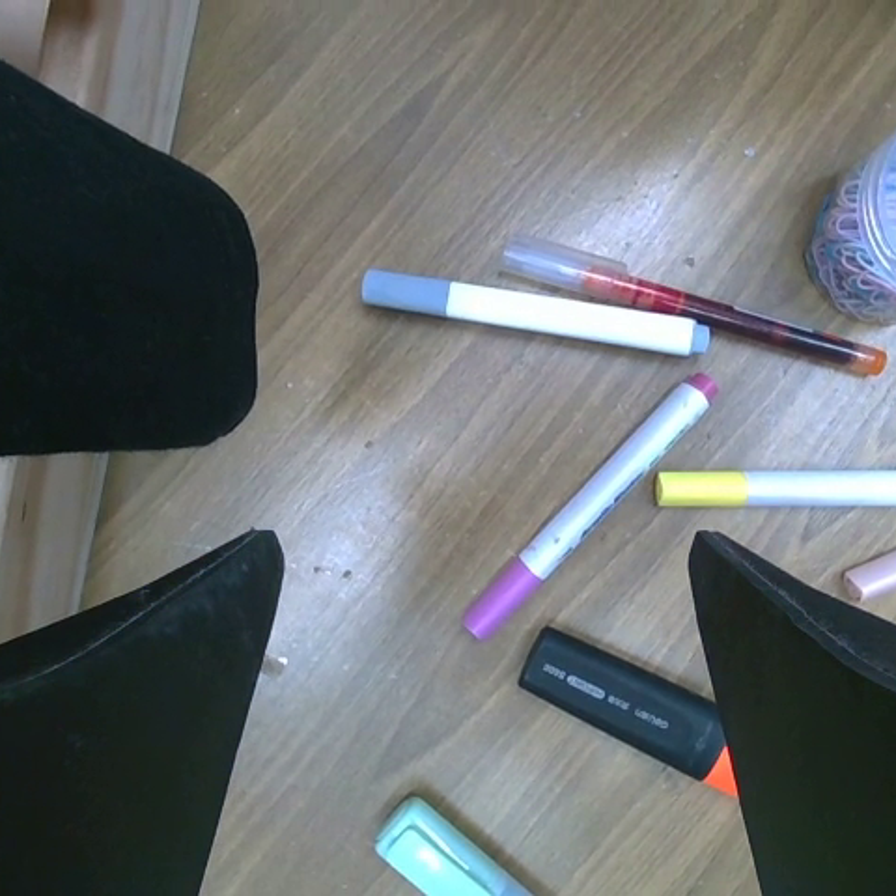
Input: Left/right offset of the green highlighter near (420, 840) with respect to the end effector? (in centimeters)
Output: left: 2.6
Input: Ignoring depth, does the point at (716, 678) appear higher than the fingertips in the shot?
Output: no
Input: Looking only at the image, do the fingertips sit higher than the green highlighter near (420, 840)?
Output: yes
